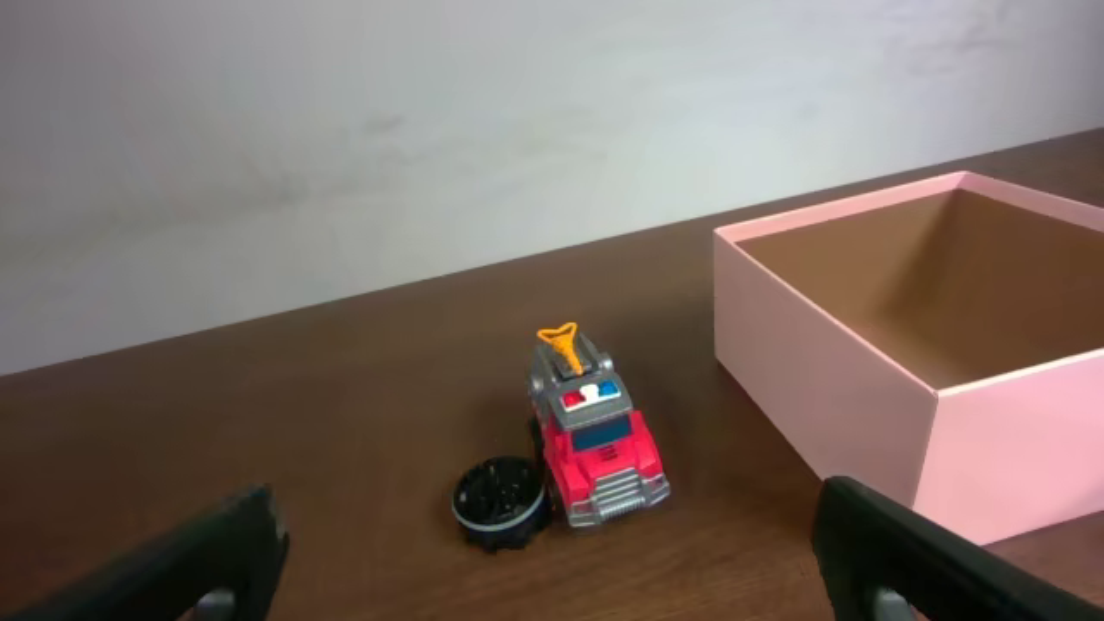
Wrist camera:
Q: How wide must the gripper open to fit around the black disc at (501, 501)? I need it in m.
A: My estimate is 0.052 m.
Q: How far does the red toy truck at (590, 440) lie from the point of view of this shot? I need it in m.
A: About 0.286 m.
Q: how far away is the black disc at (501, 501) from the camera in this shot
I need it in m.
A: 0.303 m.
